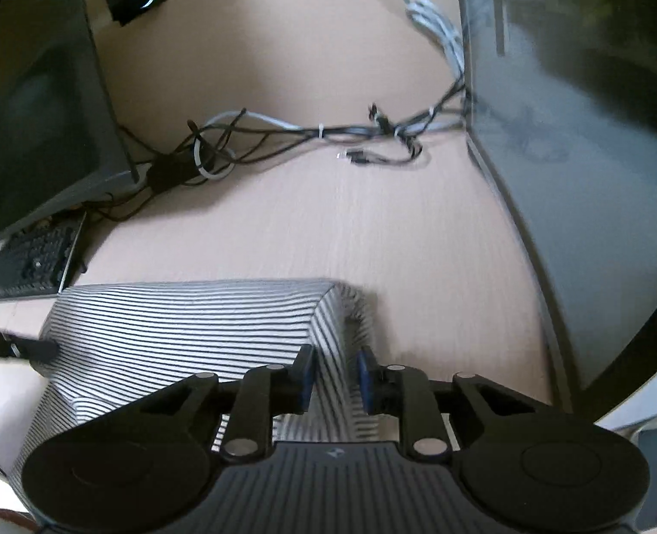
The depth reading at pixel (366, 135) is 41.2 centimetres.
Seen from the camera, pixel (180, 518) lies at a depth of 3.3 centimetres.
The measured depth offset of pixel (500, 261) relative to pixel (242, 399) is 15.7 centimetres.
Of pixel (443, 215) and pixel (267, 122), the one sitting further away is pixel (267, 122).
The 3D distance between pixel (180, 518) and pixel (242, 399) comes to 4.4 centimetres.
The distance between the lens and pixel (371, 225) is 29.4 centimetres.
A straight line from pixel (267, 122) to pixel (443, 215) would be 28.1 centimetres long.
